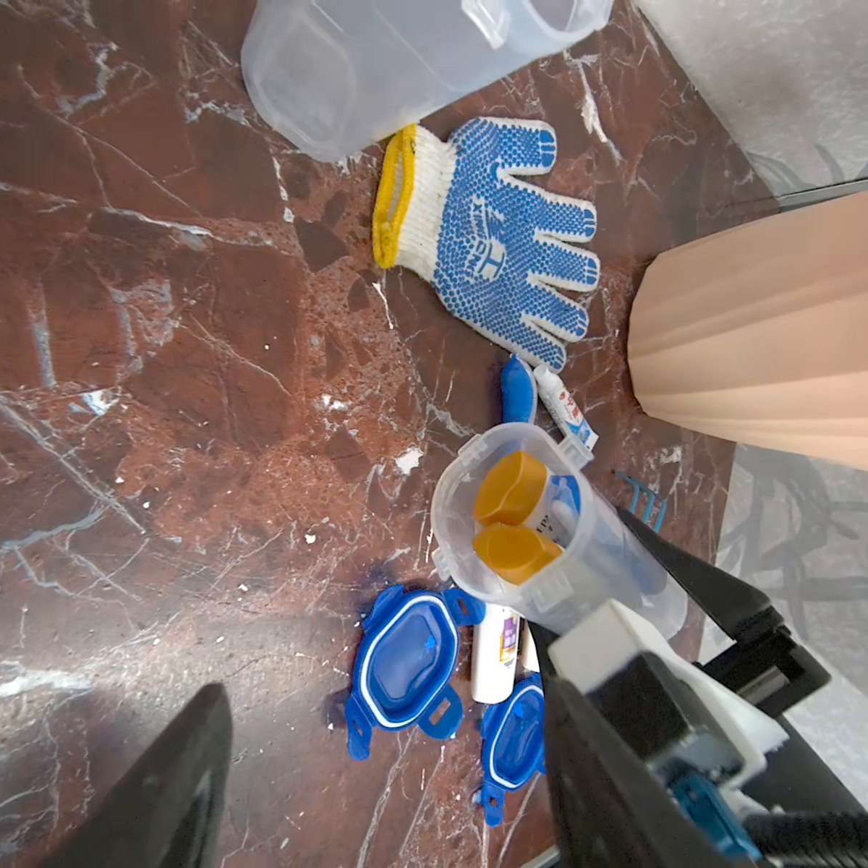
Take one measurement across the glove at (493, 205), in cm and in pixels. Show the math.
True size ≈ 13.0 cm
Endpoints: (469, 324), (512, 119)
Size in pixels = √((512 - 469)² + (324 - 119)²) = 209 px
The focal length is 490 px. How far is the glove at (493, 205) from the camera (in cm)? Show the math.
Depth = focal length × true size / size in pixels = 490 × 13.0 / 209 = 30.5 cm
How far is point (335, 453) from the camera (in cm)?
27.6
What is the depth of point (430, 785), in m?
0.358
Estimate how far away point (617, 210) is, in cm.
41.7
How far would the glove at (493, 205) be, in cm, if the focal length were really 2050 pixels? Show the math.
Depth = focal length × true size / size in pixels = 2050 × 13.0 / 209 = 127.5 cm
